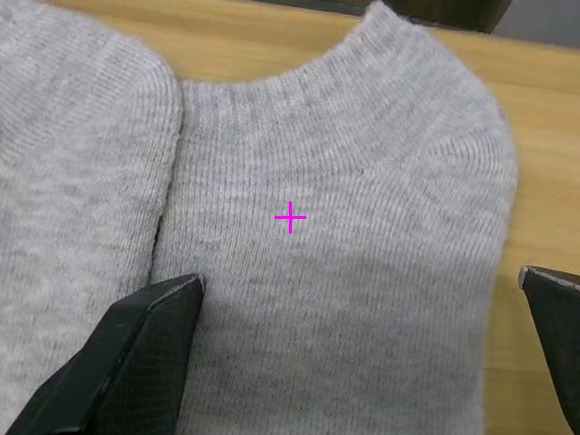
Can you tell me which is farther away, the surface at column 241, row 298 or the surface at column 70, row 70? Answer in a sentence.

Ranking the surface at column 241, row 298 and the surface at column 70, row 70 by depth, the farther comes out as the surface at column 70, row 70.

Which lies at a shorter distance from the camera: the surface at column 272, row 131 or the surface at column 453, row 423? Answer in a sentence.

Of the surface at column 272, row 131 and the surface at column 453, row 423, the shallower in depth is the surface at column 453, row 423.

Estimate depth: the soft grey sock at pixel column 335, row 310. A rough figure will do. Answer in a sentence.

Measured from the camera, the soft grey sock at pixel column 335, row 310 is 4 inches away.

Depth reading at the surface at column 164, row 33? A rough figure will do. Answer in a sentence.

The surface at column 164, row 33 sits 5 inches from the camera.

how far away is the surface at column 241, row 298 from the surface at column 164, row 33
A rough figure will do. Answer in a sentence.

Going straight from the surface at column 164, row 33 to the surface at column 241, row 298 covers 3 inches.

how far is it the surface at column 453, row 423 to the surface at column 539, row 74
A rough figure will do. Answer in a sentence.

Taking depth into account, the surface at column 453, row 423 and the surface at column 539, row 74 are 4 inches apart.

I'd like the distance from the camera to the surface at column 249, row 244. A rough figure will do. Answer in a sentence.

Seen from the camera, the surface at column 249, row 244 lies at a depth of 4 inches.

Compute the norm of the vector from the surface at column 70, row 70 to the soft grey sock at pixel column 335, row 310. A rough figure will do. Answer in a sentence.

The distance of the surface at column 70, row 70 from the soft grey sock at pixel column 335, row 310 is about 3 inches.

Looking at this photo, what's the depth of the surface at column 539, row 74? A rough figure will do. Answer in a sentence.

The estimated depth of the surface at column 539, row 74 from the camera is 5 inches.

